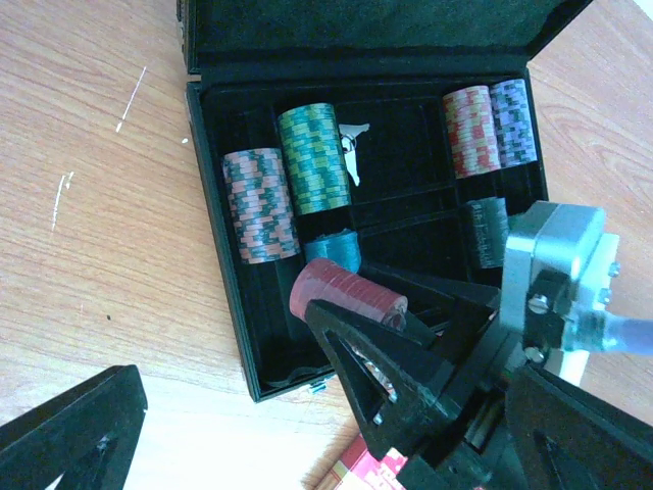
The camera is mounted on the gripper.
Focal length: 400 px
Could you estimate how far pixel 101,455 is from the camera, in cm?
8.1 cm
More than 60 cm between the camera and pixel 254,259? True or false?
False
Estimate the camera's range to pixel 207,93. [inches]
9.4 in
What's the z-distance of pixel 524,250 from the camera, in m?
0.128 m
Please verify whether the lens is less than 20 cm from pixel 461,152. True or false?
False
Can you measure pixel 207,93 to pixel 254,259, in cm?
10.4 cm
